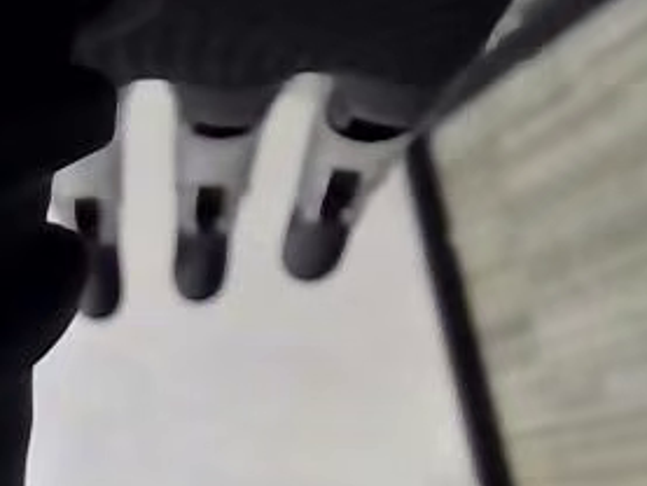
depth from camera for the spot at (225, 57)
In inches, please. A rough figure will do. Maybe 4 in.
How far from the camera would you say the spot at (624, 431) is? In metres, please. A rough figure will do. 0.72 m.
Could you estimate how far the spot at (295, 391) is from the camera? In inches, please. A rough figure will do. 27 in.
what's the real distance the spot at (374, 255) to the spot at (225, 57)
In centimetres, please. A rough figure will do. approx 71 cm
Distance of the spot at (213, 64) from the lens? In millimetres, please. Roughly 97 mm from the viewpoint.
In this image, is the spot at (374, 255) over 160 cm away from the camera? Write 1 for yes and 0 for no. 0
